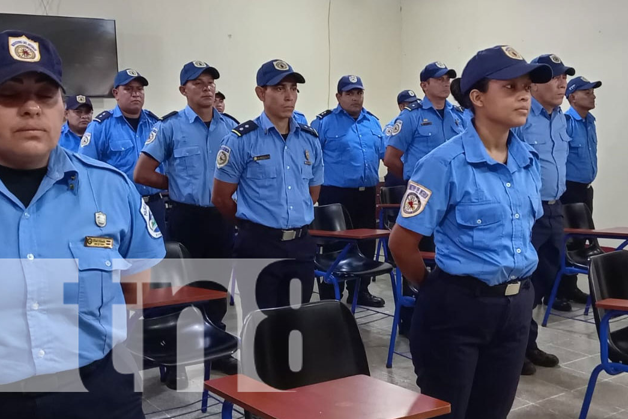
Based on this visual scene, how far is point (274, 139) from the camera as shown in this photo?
3.82 metres

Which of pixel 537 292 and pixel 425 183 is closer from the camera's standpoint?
pixel 425 183

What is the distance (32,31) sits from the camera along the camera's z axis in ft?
22.3

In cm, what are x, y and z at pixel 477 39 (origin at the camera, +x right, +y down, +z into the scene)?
(203, -210, 874)

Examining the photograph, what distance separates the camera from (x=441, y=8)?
9189 millimetres

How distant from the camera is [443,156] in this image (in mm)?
2287

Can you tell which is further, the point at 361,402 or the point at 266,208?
the point at 266,208

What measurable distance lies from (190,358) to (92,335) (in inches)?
71.1

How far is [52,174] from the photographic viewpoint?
4.74 ft

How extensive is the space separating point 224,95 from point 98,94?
1.49 metres

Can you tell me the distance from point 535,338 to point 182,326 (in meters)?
2.25

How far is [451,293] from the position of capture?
88.3 inches

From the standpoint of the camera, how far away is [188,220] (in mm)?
4514

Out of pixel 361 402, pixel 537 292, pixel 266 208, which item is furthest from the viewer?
pixel 537 292

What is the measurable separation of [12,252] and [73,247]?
0.11m

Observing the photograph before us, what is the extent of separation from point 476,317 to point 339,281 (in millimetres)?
3025

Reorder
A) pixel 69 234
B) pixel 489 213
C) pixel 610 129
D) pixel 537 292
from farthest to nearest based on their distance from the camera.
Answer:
pixel 610 129 > pixel 537 292 > pixel 489 213 > pixel 69 234

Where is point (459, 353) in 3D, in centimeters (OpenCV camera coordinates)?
(46, 45, 222)

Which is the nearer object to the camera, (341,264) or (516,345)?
(516,345)

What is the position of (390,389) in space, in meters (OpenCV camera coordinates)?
(0.22, 0.51, 1.99)

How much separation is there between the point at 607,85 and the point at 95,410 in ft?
23.6

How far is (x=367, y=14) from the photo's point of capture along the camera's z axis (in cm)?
945

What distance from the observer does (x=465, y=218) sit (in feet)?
7.41
